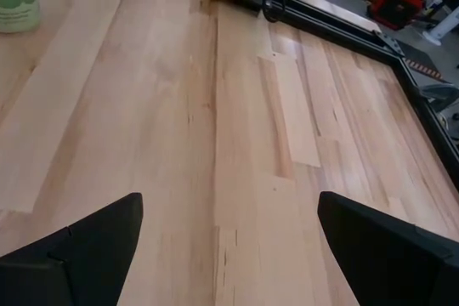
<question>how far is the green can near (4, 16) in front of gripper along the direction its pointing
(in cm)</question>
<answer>18.4 centimeters more.</answer>
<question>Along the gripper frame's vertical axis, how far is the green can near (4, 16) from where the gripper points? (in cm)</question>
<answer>Go 8.7 centimeters up.</answer>
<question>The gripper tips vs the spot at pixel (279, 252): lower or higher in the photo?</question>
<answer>In the photo, the gripper tips appear higher than the spot at pixel (279, 252).</answer>
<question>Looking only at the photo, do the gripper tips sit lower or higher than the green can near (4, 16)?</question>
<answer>In the photo, the gripper tips appear lower than the green can near (4, 16).</answer>
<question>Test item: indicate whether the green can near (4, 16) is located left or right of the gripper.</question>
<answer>I'd say left.</answer>
